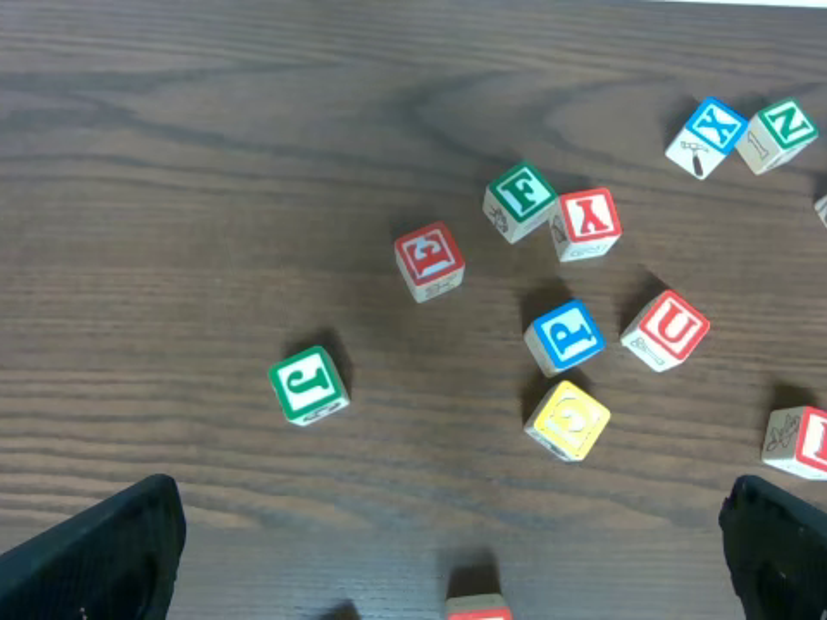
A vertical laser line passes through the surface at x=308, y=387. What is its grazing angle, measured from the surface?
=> 89 deg
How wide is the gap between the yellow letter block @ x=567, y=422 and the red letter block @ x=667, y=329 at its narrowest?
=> 1.7 in
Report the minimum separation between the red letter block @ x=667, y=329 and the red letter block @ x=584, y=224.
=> 1.5 in
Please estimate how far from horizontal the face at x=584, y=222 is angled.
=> 0 deg
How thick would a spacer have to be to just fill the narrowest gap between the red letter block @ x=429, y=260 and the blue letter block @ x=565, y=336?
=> 1.8 in
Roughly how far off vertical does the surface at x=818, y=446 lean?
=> 89 deg
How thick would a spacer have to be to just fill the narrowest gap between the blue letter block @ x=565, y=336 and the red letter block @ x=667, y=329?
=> 0.8 in
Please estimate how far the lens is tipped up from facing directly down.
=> 16 deg
